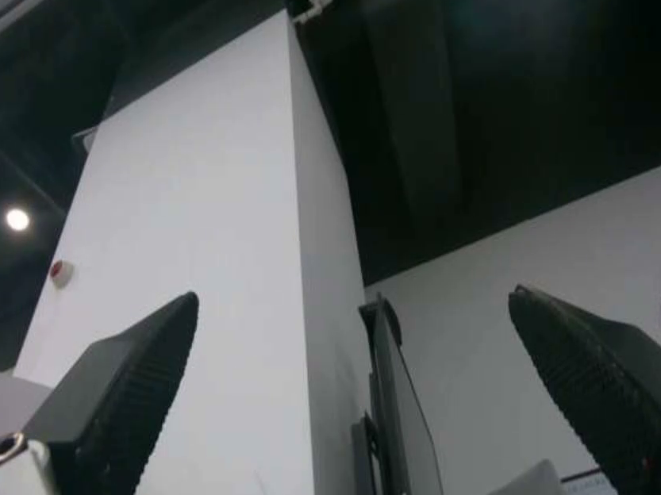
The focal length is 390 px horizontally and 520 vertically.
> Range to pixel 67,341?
Roughly 137.5cm
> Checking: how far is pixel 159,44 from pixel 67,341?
Roughly 137.4cm
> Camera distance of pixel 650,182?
Roughly 281.2cm
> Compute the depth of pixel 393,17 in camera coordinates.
Roughly 201.0cm
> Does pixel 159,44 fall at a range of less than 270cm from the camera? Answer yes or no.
Yes
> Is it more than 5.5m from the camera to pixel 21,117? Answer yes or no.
No
